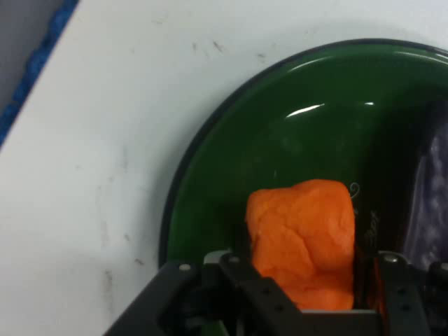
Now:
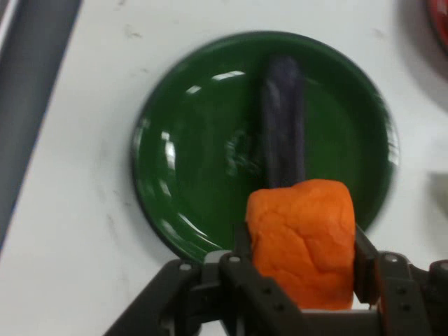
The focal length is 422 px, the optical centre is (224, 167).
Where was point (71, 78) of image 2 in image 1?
[101, 26]
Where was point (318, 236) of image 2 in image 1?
moved
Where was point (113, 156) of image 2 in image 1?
[138, 177]
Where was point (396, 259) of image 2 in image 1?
on the gripper
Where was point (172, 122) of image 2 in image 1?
[244, 154]
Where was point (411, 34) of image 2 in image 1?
out of view
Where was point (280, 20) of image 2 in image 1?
out of view
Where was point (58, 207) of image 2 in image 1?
[34, 234]
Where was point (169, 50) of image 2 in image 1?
[267, 27]
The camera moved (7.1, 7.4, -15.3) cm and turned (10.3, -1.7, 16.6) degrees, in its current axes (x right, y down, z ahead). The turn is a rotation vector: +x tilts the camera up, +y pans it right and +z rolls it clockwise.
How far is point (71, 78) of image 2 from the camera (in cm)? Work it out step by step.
Match in image 1: (101, 26)
Lens distortion: small
Corrected for the turn = (101, 26) rotated by (-10.3, 1.7, -16.6) degrees = (95, 143)
Parallax in y = 143 - 78 = 65 px
Pixels from centre = 143 - 167 = -24 px
Depth = (focal length * move down - pixels from centre * move ahead) / parallax = (422 * 7.4 - (-24) * (-15.3)) / 65 = (3122.8 - 367.2) / 65 = 2755.6 / 65 = 42.4 cm
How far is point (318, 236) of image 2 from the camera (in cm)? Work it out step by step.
Match in image 1: it moved, so can't triangulate
Depth by eye: about 15.4 cm
